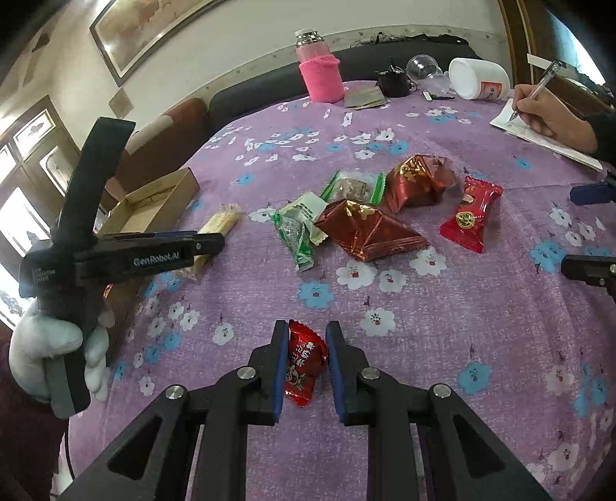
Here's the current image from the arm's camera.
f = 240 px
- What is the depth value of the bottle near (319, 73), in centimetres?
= 35.9
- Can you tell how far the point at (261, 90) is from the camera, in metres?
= 1.142
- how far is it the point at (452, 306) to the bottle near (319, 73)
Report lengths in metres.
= 0.482
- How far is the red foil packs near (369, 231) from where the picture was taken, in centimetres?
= 14.0
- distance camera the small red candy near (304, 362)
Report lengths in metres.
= 0.109
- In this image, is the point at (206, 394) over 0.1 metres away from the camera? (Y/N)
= N
